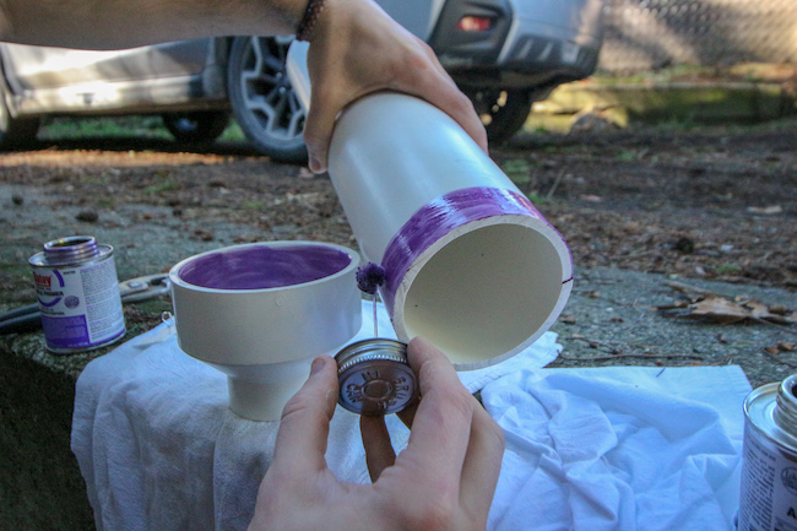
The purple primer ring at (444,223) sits 568 mm from the camera.
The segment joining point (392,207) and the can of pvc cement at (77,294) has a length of 254 mm.
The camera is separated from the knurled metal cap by 527 mm.
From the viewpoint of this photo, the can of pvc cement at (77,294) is 705 mm away.
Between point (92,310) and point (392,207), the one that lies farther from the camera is point (92,310).
